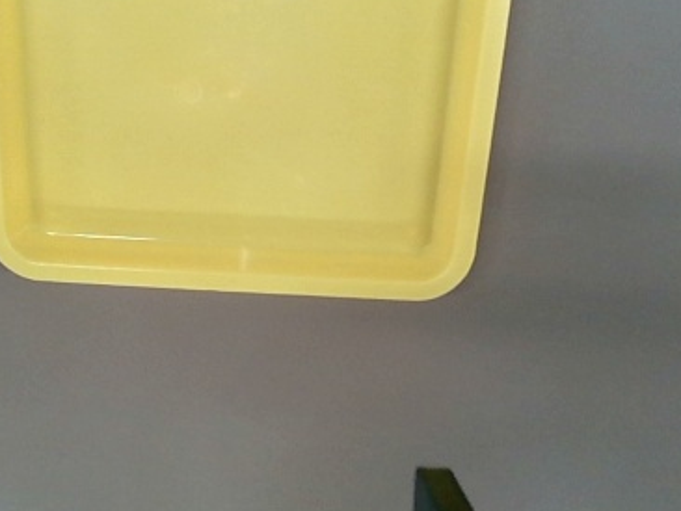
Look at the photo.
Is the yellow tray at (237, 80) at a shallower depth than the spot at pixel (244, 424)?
yes
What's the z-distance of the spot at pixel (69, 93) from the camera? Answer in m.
Its depth is about 0.466 m.
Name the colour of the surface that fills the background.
The background surface is grey.
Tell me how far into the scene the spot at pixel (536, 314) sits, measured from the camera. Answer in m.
The camera is 0.545 m from the spot at pixel (536, 314).
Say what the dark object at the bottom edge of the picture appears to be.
It appears to be the tip of a gripper finger.
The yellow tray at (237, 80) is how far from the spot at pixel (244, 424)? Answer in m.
About 0.266 m, straight-line.
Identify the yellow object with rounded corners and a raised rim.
It is an empty plastic tray.
